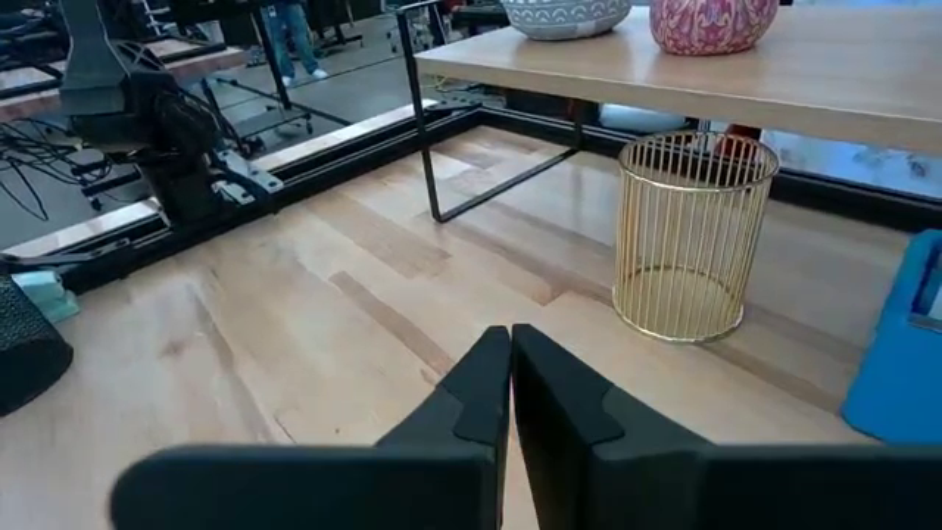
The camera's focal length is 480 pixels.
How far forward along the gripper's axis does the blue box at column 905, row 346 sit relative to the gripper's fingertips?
77 millimetres.
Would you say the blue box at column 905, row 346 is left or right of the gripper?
Right.
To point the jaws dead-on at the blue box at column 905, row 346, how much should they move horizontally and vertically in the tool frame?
Right by 171 millimetres; down by 46 millimetres.
